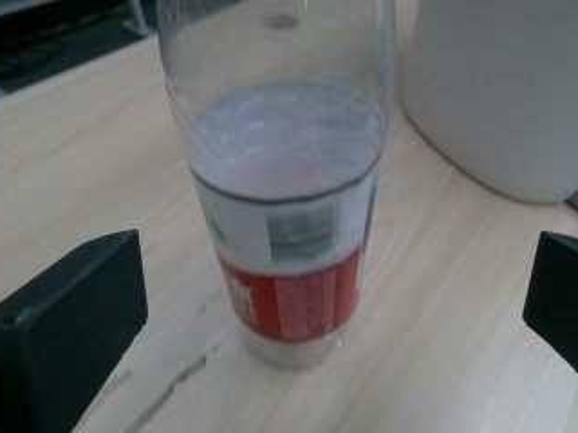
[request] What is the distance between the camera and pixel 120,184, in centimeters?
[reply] 29.6 centimeters
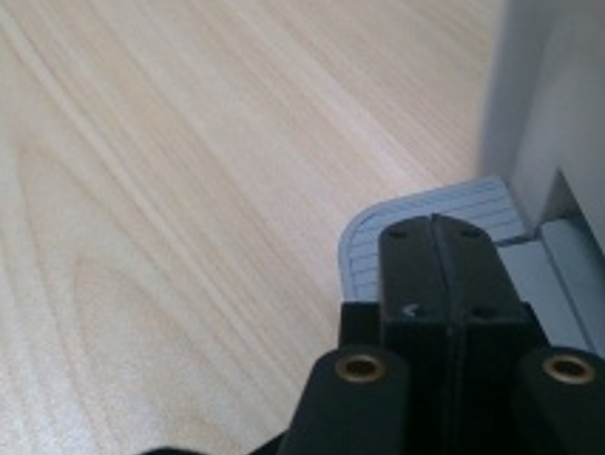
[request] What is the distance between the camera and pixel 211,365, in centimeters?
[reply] 12.1 centimeters
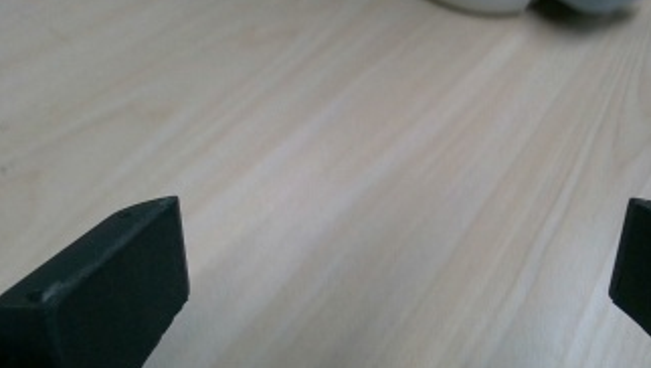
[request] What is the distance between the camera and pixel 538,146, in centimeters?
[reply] 17.9 centimeters
